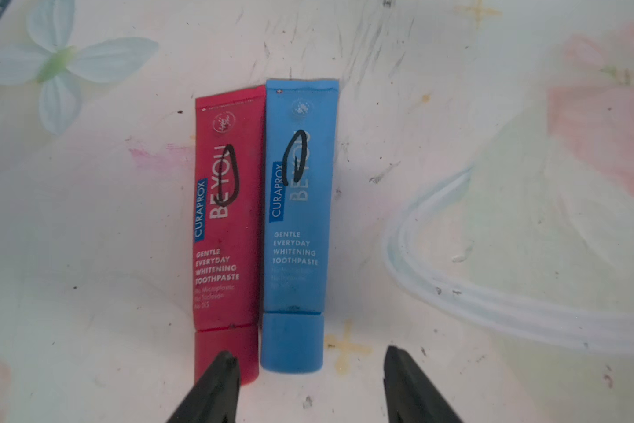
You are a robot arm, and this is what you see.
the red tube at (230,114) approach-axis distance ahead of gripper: 11 centimetres.
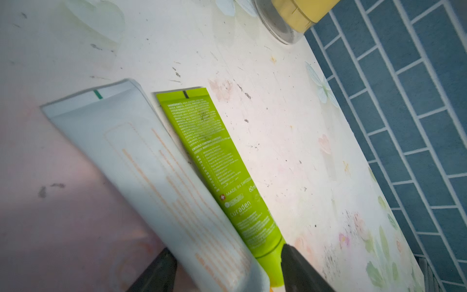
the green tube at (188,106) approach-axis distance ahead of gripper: 7 centimetres.
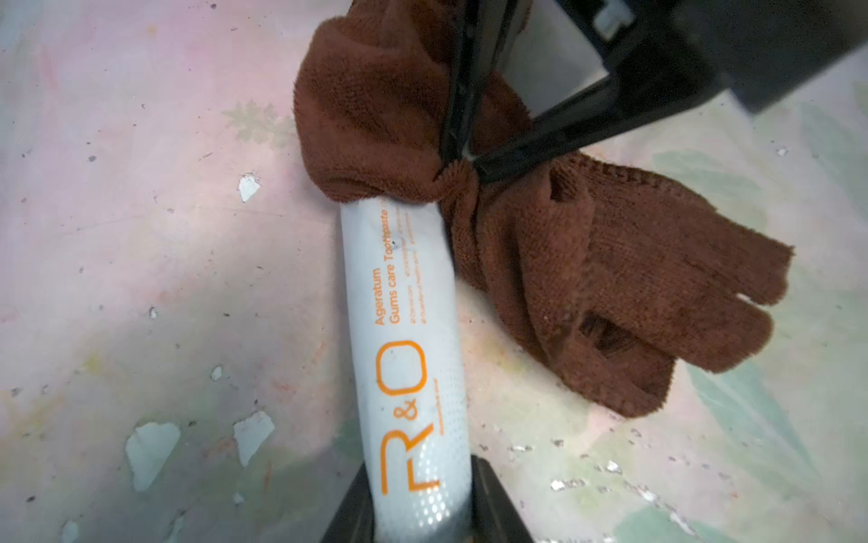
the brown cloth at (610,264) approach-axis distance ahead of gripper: 3 centimetres.
